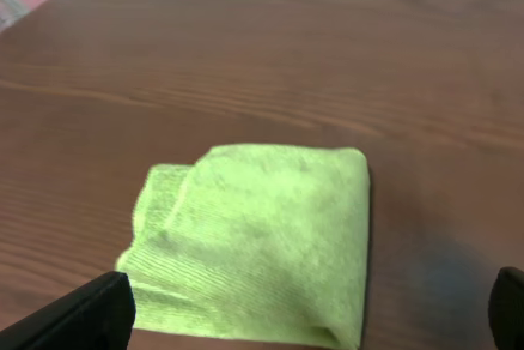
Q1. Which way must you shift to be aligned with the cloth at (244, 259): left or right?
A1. left

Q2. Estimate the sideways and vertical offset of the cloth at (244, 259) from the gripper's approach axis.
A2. 0.034m left; 0.083m down.

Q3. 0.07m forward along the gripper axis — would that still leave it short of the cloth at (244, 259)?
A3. Yes.

